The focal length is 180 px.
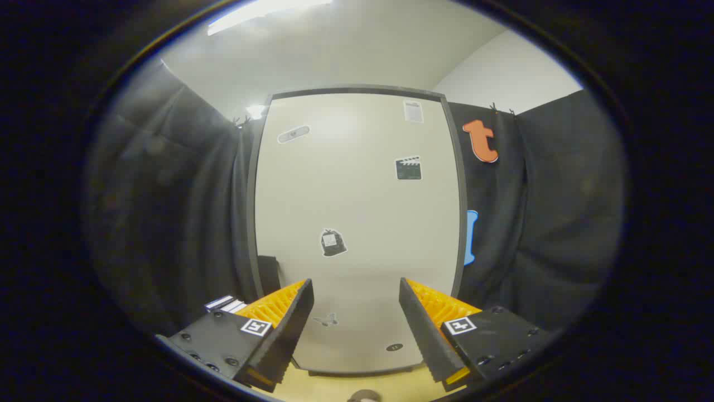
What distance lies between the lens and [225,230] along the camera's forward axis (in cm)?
69.4

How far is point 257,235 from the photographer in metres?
0.235

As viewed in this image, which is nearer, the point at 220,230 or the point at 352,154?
the point at 352,154

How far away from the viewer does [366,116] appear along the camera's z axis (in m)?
0.254

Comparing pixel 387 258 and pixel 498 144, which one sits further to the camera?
pixel 498 144

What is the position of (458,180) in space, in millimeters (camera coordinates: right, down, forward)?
(153, -51, 261)

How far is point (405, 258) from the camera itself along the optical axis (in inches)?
9.82

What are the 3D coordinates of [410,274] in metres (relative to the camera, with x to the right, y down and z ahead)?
(0.071, 0.113, 0.249)

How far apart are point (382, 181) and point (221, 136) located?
974mm

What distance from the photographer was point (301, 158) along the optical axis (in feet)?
0.806

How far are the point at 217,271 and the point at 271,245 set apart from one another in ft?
2.271

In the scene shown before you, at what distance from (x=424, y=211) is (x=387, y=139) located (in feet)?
0.440

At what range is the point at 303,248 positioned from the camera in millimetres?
240

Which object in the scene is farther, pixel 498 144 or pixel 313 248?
pixel 498 144

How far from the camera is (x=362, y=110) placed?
10.02 inches

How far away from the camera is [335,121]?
251 mm

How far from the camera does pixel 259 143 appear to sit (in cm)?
24.2

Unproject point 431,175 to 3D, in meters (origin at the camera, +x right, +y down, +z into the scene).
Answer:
(0.104, -0.057, 0.257)

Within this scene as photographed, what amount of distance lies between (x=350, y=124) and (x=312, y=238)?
0.200m

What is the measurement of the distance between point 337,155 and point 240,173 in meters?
0.801

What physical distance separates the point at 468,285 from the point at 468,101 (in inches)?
58.78
